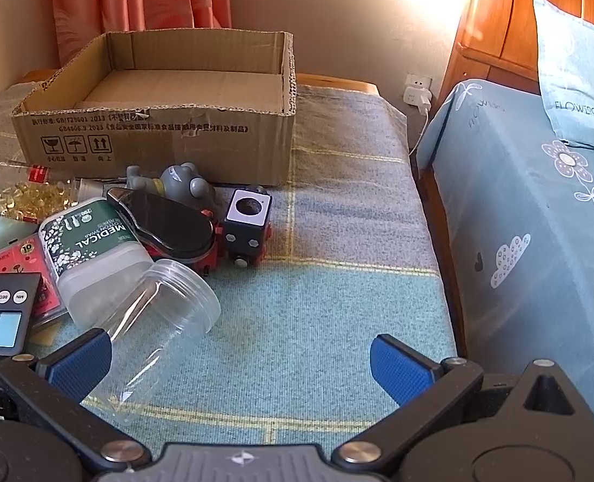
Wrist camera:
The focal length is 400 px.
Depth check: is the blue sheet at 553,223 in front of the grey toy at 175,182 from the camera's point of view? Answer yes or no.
no
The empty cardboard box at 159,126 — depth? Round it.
It's about 30 cm away.
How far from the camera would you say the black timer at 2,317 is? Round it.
It's 21 cm away.
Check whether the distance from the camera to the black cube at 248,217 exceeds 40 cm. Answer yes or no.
no
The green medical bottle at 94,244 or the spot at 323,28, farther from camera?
The spot at 323,28 is farther.
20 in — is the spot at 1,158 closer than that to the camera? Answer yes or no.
yes
